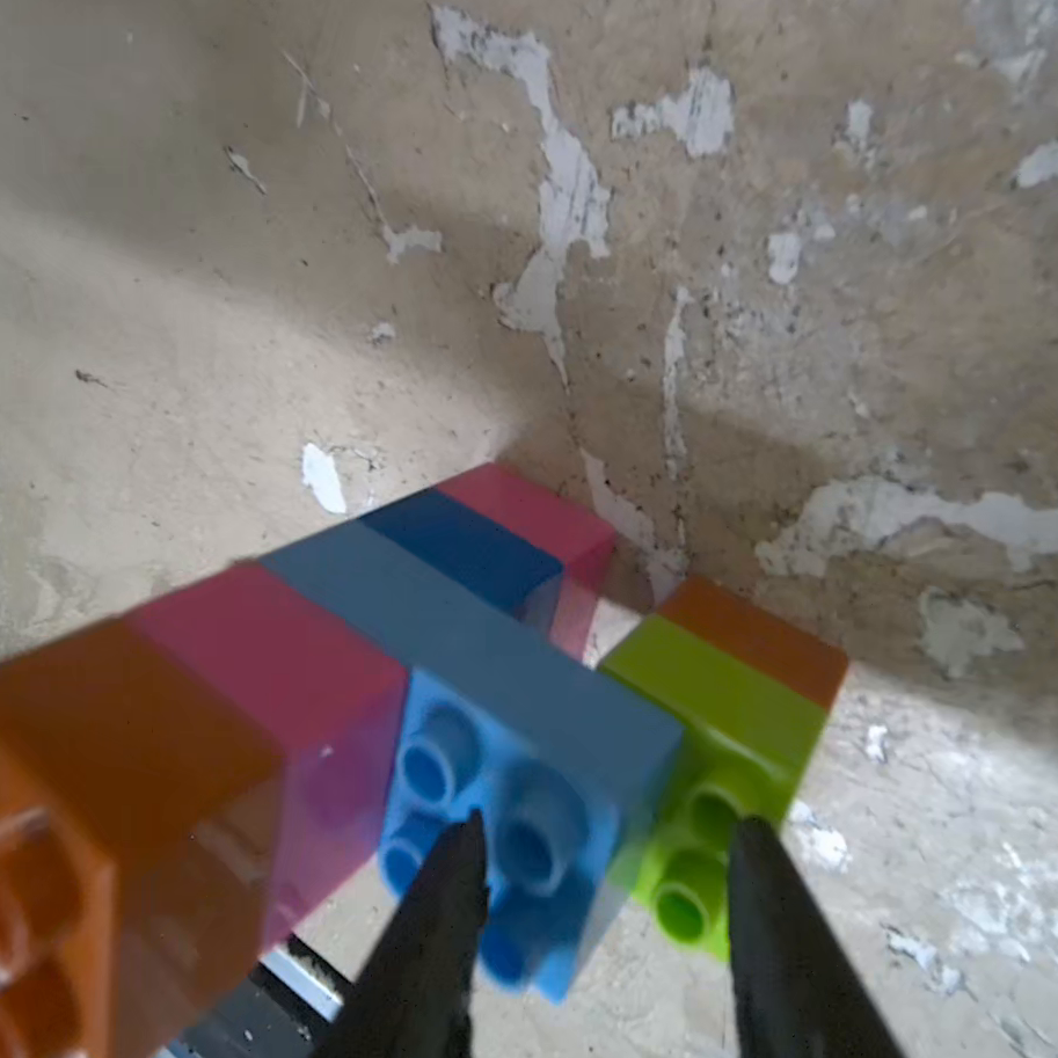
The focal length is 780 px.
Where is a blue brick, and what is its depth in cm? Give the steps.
Position in the image: (454, 537)
Edge pixels: (393, 503), (557, 602)
Apparent size = sqrt((557 - 393)^2 + (602 - 503)^2) = 192 px
Real size: about 3.3 cm
Depth = focal length * real size / apparent size = 780 * 3.3 / 192 = 13.4 cm
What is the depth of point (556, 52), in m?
0.146
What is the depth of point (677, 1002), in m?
0.164
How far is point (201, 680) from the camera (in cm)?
9.3
